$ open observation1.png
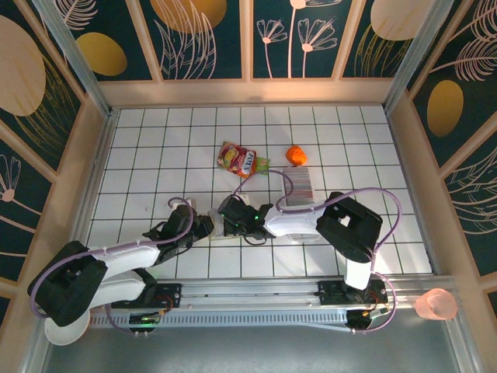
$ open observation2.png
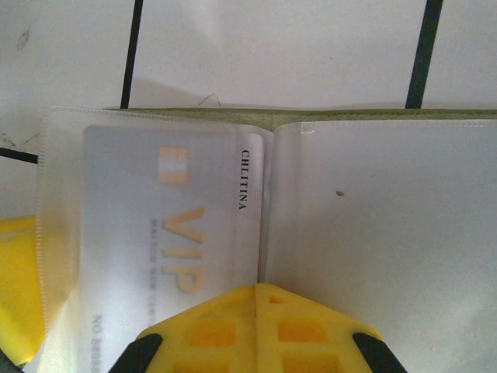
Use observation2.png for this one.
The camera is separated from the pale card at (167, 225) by 9 cm.
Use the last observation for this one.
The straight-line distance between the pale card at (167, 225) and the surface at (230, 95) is 5 cm.
